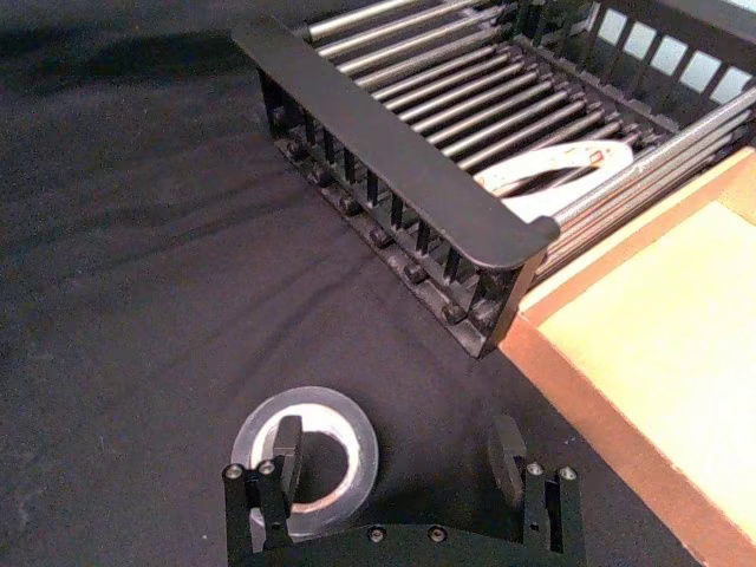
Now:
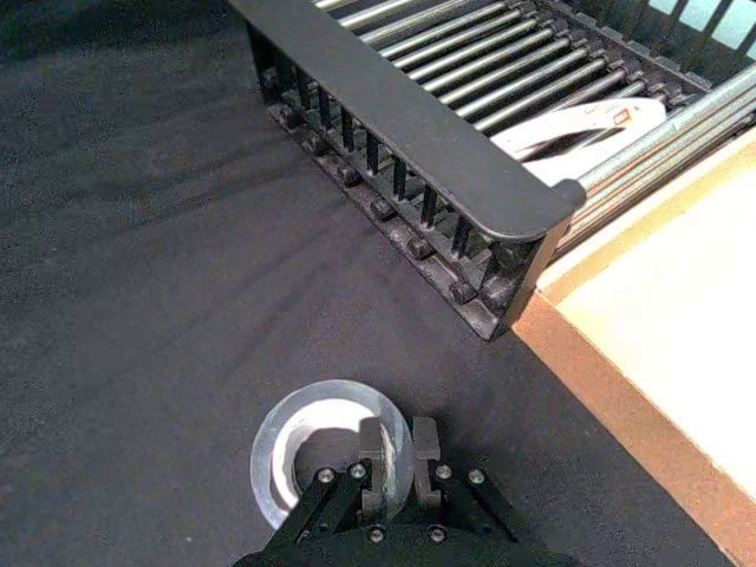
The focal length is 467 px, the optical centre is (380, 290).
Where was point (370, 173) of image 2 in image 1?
[369, 204]
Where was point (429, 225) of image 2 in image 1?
[423, 252]
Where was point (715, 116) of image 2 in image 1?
[677, 158]
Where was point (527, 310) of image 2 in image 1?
[511, 330]
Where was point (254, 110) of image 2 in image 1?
[263, 143]
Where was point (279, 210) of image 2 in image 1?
[286, 237]
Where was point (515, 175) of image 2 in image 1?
[497, 212]
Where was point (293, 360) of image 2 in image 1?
[299, 375]
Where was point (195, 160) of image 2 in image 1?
[208, 189]
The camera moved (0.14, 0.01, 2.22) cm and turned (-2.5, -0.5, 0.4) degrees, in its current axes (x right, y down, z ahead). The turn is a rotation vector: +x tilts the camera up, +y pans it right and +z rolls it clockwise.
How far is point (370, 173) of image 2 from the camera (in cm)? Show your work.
In image 1: (369, 204)
Lens distortion: small
Without the rotation = (369, 204) rotated by (2.5, 0.5, -0.4) degrees = (372, 183)
Disparity in y = 183 - 173 = 10 px
Pixels from centre = 183 - 290 = -107 px
Depth = (focal length * move down - pixels from centre * move ahead) / disparity = (467 * 0.01 - (-107) * 2.22) / 10 = (4.67 - (-237.54)) / 10 = 242.21 / 10 = 24.2 cm
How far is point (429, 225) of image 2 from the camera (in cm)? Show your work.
In image 1: (423, 252)
Lens distortion: small
Without the rotation = (423, 252) rotated by (2.5, 0.5, -0.4) degrees = (427, 231)
Disparity in y = 231 - 225 = 6 px, too small to triangulate
Depth by eye ~ 22.4 cm
